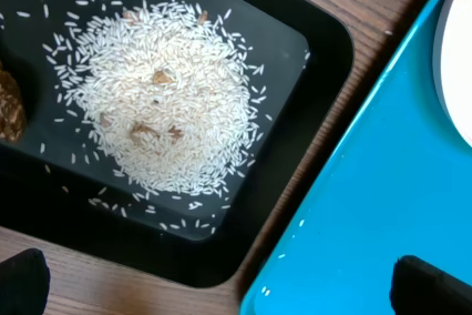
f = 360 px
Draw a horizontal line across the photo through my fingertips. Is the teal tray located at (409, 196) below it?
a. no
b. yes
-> a
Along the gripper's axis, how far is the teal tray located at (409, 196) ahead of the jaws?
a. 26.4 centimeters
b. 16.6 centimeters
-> b
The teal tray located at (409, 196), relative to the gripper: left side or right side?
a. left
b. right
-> b
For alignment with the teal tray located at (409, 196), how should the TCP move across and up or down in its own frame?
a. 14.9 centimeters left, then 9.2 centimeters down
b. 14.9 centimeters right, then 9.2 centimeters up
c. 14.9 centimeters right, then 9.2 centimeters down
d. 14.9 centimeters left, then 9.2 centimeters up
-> c
